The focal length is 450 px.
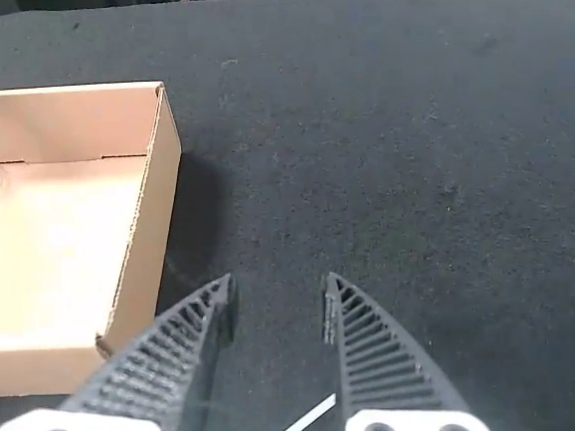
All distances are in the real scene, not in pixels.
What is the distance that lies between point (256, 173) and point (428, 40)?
0.677ft

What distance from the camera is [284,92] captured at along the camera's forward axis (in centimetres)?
36.8

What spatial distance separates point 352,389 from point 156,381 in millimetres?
39

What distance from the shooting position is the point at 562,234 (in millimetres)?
276

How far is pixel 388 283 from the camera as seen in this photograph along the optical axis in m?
0.261

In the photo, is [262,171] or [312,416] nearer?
[312,416]

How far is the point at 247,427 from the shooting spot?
221 millimetres

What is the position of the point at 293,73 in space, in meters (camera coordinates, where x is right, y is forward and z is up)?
(0.005, 0.381, 0.120)

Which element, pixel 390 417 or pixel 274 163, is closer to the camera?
pixel 390 417

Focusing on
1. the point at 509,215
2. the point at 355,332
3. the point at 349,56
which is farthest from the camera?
the point at 349,56

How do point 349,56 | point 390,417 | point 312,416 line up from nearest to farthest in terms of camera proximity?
point 390,417 < point 312,416 < point 349,56

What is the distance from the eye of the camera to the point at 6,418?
0.229 metres

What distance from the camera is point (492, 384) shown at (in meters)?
0.227

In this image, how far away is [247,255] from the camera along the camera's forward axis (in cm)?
27.7

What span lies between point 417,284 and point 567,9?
32.3cm

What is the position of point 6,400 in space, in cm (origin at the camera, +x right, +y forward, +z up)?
(-14.7, 23.3, -9.7)

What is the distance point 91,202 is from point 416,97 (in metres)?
0.255

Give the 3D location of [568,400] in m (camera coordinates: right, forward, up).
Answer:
(0.134, 0.221, -0.088)

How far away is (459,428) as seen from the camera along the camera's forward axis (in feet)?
0.264

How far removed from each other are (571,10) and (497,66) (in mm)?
110

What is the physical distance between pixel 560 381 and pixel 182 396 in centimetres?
21.2

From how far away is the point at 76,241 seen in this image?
0.290 metres
